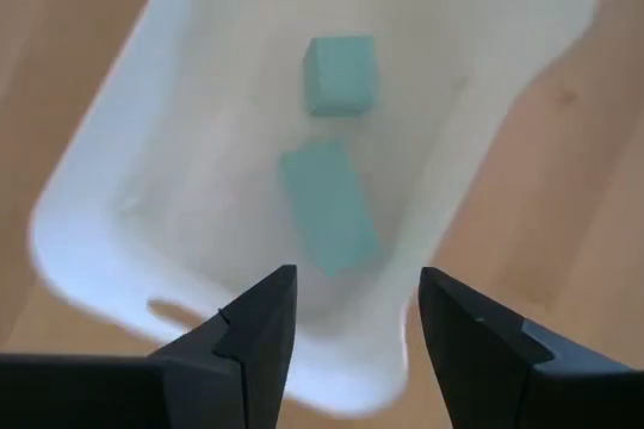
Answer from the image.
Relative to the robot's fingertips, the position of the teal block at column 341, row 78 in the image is higher.
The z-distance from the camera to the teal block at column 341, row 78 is 19.3 centimetres.
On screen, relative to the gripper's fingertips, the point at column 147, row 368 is lower.
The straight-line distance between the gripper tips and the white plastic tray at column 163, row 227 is 13.2 centimetres.
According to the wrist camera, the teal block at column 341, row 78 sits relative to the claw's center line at 5.5 centimetres up.
